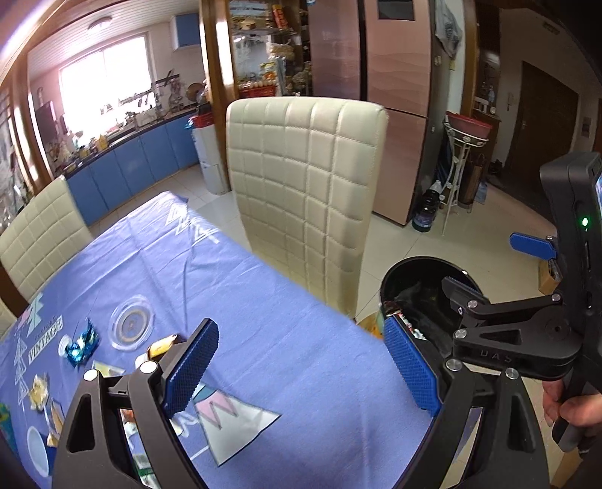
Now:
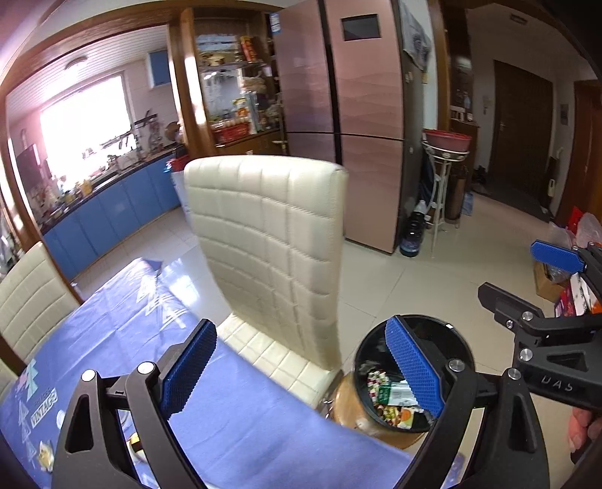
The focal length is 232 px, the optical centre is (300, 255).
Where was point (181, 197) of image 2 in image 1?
[200, 154]
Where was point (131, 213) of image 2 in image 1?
[146, 169]
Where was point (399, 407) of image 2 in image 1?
hidden
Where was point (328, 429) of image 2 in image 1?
[363, 336]
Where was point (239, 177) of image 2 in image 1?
[287, 113]
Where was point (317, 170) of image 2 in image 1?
[366, 106]
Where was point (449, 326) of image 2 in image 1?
[464, 272]
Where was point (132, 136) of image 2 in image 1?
[152, 95]
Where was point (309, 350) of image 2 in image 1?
[330, 288]
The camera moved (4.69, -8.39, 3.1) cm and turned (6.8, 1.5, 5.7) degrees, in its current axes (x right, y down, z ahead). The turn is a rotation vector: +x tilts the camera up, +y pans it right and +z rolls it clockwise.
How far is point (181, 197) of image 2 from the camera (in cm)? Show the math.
Same point in image 1: (200, 154)
Lens distortion: too large to triangulate
Depth ≈ 191.8 cm
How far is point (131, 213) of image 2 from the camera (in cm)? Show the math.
Same point in image 1: (146, 169)
Lens distortion: too large to triangulate
Depth ≈ 232.4 cm
